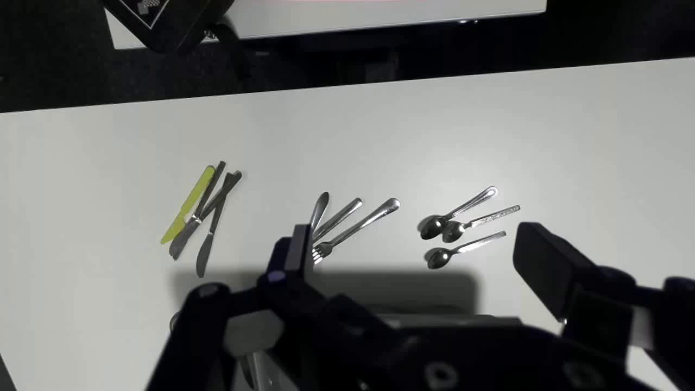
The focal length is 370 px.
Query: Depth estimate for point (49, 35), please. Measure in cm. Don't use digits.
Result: One hundred forty-four centimetres.
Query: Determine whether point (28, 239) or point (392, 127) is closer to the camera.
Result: Point (392, 127).
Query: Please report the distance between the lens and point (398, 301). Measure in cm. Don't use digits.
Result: Sixty-six centimetres.
